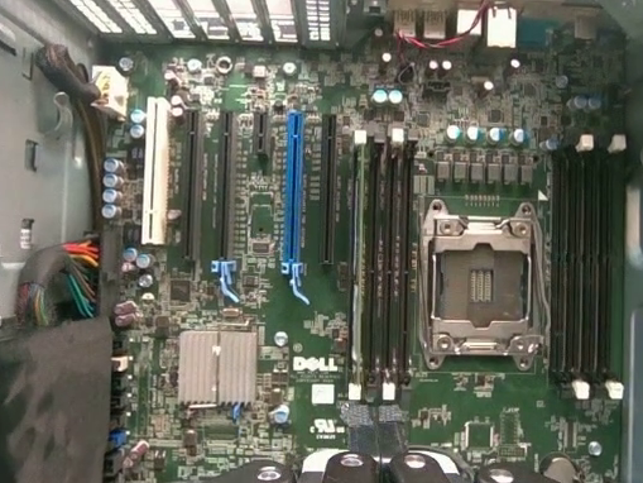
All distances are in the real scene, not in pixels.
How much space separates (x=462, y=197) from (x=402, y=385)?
119mm

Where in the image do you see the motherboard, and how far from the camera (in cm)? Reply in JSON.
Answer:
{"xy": [513, 412], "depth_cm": 30.0}

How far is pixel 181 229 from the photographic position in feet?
0.979

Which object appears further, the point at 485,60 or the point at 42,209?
the point at 485,60

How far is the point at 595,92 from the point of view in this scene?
30.4 cm

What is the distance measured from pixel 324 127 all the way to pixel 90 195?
14.8cm

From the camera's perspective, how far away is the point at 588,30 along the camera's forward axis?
11.05 inches

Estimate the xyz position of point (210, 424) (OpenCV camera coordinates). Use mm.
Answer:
(-67, 110, 303)

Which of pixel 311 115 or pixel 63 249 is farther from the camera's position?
pixel 311 115

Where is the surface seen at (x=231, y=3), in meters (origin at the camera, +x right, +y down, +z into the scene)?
(-0.046, -0.123, 0.257)

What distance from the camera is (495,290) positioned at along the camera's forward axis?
30.0 centimetres

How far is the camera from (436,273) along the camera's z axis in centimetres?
30.0

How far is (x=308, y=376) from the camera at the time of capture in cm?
30.3

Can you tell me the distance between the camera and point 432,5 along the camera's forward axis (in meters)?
0.282

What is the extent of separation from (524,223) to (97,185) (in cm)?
26.0

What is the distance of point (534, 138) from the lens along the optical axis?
30.4 cm

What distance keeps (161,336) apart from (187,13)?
0.609 feet

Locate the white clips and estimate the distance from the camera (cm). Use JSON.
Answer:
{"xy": [389, 391], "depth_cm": 28.6}
